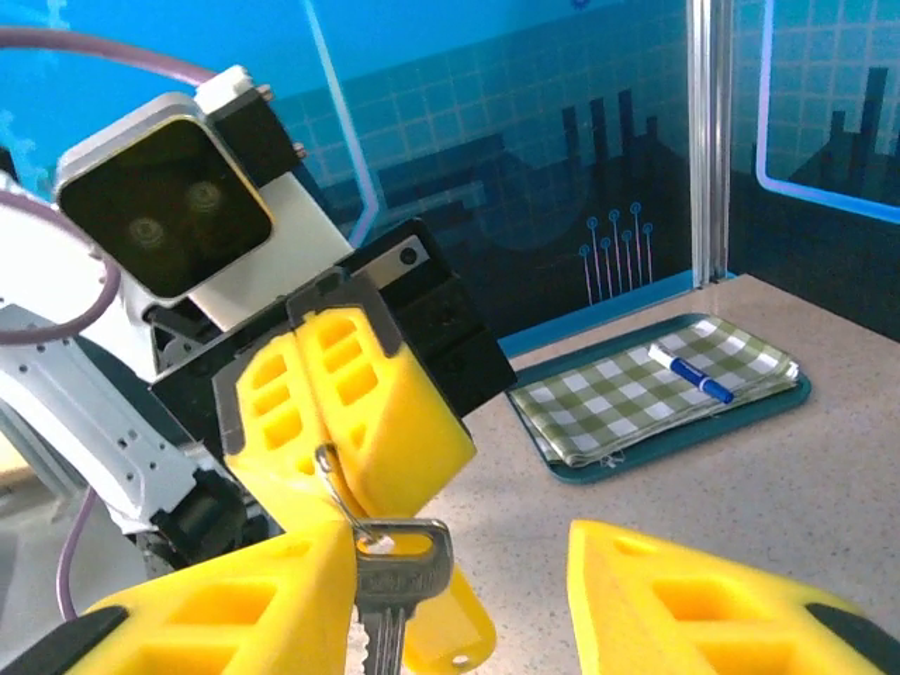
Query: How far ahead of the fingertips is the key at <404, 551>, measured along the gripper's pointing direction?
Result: 0.010m.
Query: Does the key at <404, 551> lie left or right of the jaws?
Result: Left.
